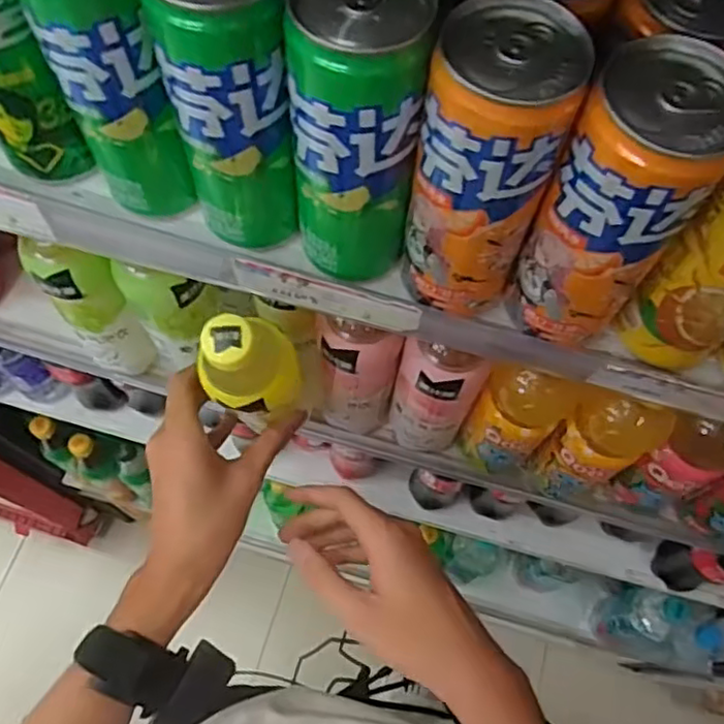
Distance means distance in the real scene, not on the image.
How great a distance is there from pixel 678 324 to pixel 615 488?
26.8 cm

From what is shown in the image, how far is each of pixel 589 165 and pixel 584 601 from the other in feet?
3.31

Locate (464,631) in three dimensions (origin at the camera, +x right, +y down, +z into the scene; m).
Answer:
(0.060, 0.158, 0.388)

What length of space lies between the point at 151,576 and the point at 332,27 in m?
0.34

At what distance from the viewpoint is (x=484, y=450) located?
1.725ft

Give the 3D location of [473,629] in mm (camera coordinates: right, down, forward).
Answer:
(66, 158, 389)

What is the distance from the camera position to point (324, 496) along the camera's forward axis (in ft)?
1.41

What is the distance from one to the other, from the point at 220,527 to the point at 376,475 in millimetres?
425

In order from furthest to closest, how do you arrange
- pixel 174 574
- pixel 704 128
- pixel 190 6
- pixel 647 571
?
pixel 647 571 → pixel 174 574 → pixel 190 6 → pixel 704 128

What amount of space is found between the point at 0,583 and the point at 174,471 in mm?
1326

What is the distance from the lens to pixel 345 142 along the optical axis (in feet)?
0.89

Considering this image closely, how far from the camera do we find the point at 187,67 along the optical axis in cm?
26.3

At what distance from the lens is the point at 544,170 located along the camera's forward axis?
261 mm

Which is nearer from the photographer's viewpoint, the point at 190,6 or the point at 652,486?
the point at 190,6

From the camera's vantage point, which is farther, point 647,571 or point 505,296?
point 647,571

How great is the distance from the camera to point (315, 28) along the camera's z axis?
0.804 feet

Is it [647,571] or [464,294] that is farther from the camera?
[647,571]

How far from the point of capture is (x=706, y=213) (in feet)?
0.87

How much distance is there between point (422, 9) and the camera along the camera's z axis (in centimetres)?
24.5

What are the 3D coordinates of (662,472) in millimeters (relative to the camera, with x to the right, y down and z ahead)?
(219, 81, 484)

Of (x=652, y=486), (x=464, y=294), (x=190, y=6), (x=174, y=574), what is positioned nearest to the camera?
(x=190, y=6)

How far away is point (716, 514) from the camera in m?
0.53

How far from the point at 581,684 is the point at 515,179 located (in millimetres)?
1440
